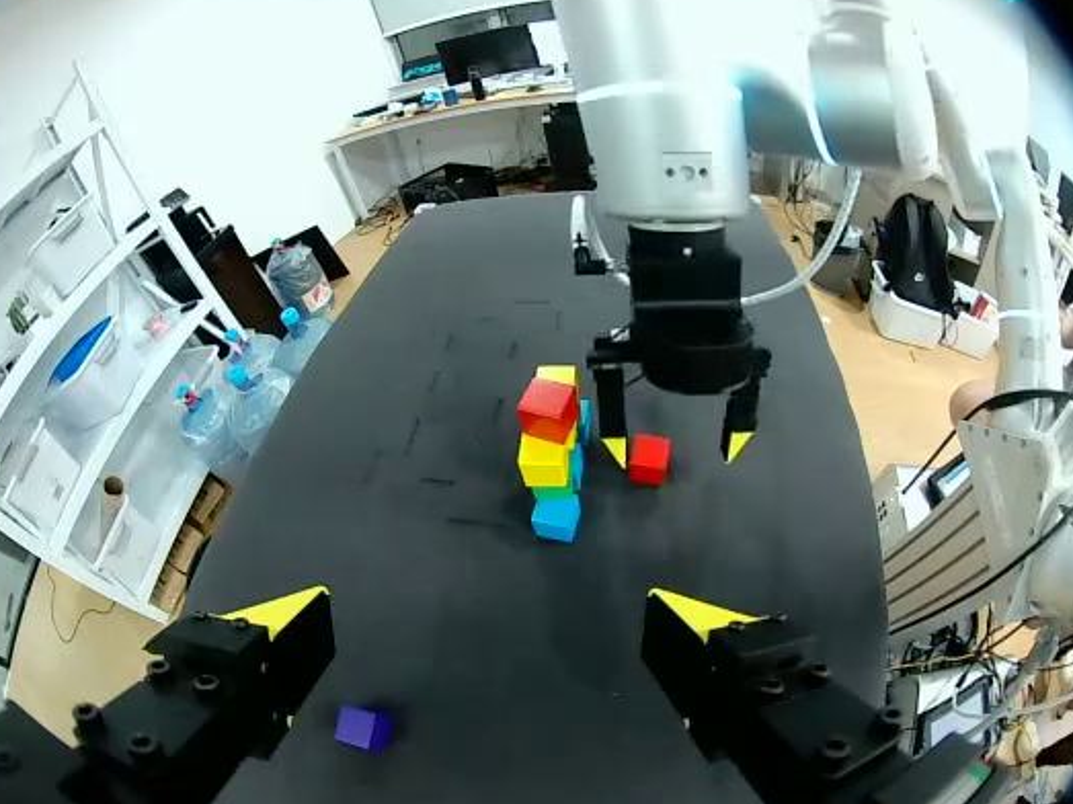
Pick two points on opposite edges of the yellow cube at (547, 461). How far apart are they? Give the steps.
True size ≈ 3.4 cm
Edges: (518, 461), (569, 461)
Size in the image = 569 - 518 = 51 px
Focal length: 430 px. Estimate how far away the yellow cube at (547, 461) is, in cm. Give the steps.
Depth = focal length · true size / size in the image = 430 · 3.4 / 51 = 28.7 cm
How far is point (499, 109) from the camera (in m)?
2.432
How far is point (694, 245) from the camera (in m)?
0.209
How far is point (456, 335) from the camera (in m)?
0.529
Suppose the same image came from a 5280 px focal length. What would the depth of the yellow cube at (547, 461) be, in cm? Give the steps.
Depth = focal length · true size / size in the image = 5280 · 3.4 / 51 = 352.0 cm
